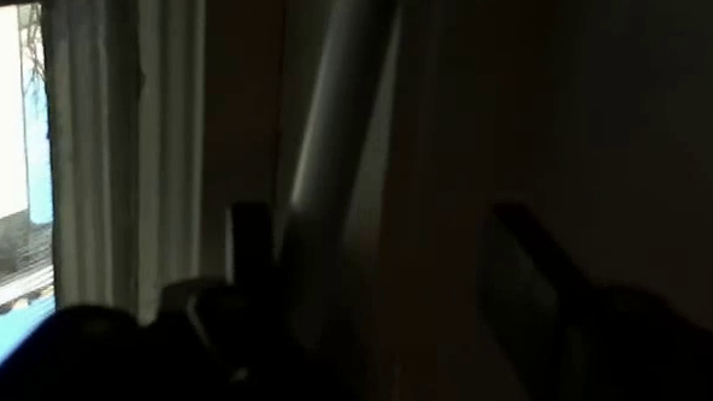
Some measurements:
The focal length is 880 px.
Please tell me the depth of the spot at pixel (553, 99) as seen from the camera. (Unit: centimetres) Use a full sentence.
The spot at pixel (553, 99) is at a depth of 34 centimeters.
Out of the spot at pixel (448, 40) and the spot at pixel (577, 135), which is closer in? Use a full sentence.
From the camera's viewpoint, the closer of the spot at pixel (448, 40) and the spot at pixel (577, 135) is the spot at pixel (448, 40).
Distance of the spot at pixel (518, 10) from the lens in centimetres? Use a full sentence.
Looking through the camera, the spot at pixel (518, 10) is about 32 centimeters away.
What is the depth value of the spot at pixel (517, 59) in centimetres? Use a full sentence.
Relative to the camera, the spot at pixel (517, 59) sits at a depth of 32 centimeters.
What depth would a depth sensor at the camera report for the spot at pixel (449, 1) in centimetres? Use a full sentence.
From where the picture was taken, the spot at pixel (449, 1) is about 28 centimeters away.
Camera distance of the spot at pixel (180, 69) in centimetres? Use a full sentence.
The distance from the camera to the spot at pixel (180, 69) is 27 centimeters.
